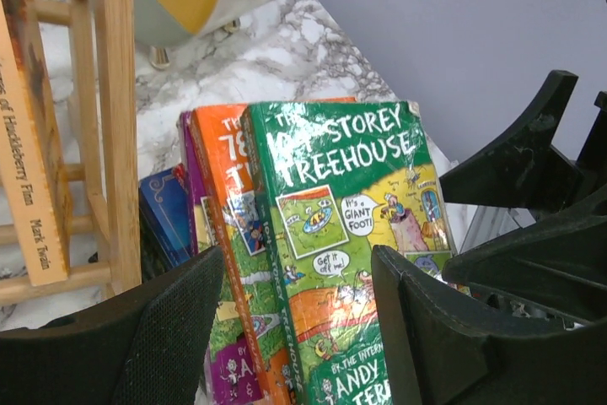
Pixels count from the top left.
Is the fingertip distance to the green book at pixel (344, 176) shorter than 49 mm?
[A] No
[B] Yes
A
